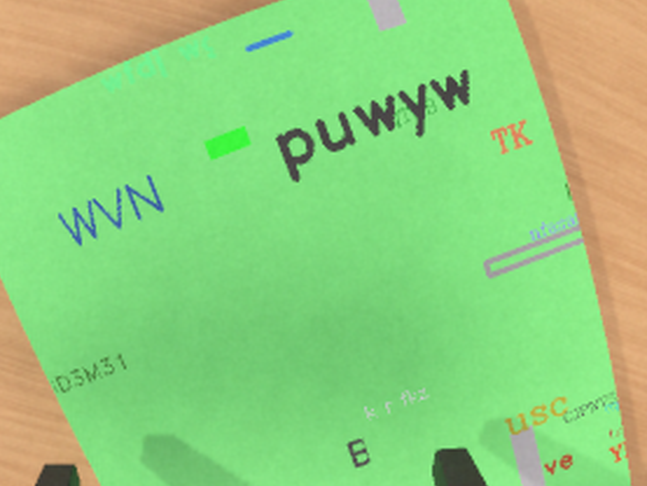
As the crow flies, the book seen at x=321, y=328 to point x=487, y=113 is 0.061 meters.
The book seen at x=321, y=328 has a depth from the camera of 0.156 meters.
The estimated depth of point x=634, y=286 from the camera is 0.181 meters.
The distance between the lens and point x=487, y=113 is 0.154 meters.
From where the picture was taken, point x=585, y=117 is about 0.173 meters away.
